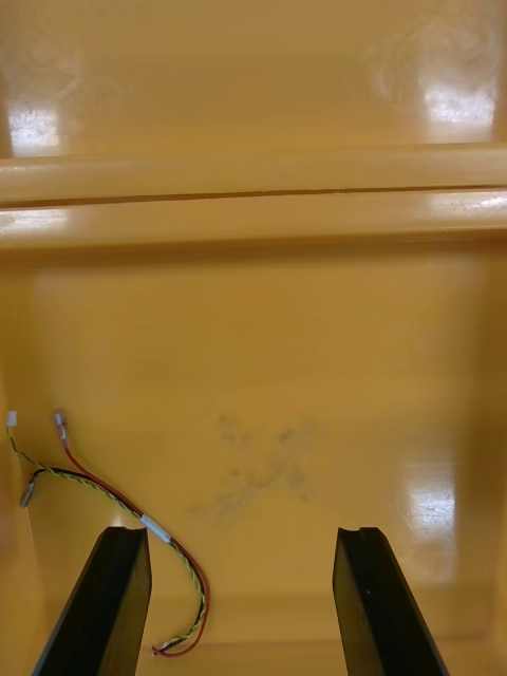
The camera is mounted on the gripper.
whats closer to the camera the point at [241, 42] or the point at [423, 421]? the point at [241, 42]
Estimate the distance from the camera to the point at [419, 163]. About 15.2 cm.
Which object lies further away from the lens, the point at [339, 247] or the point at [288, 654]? The point at [288, 654], by depth.
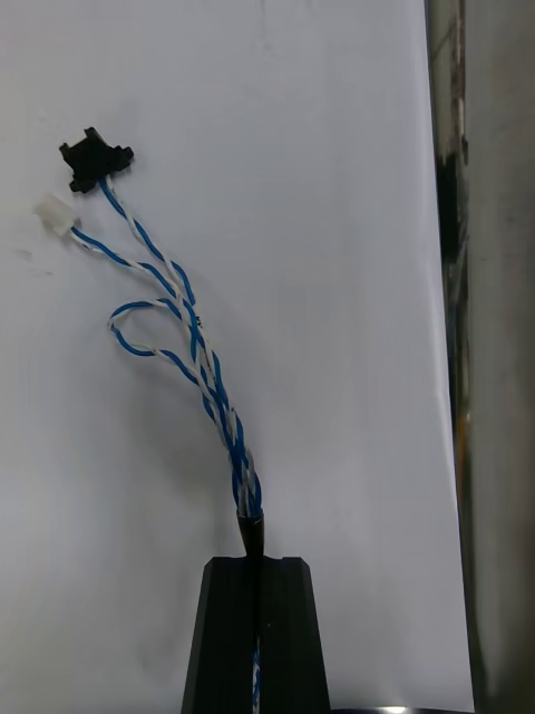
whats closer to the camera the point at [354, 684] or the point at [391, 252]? the point at [391, 252]
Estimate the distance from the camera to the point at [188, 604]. About 13.3 cm.
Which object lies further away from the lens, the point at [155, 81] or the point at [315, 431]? The point at [315, 431], by depth.
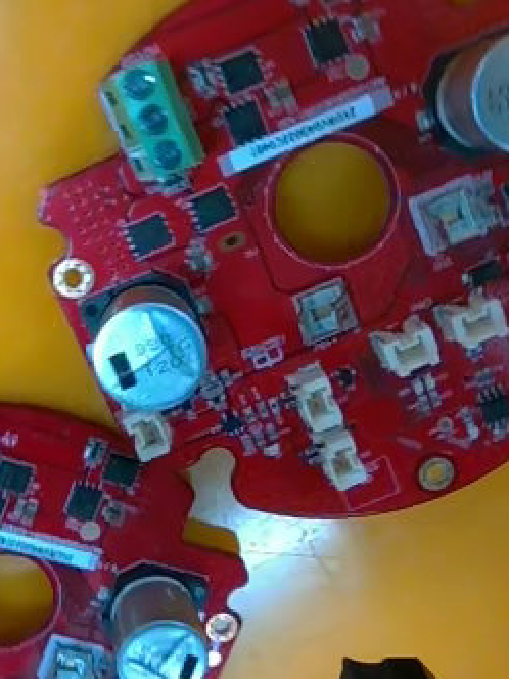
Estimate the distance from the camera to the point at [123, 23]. About 11.8 cm.
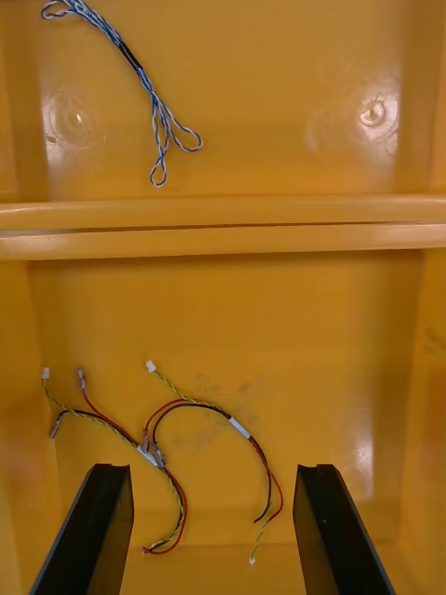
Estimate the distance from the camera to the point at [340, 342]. About 29.1 cm.
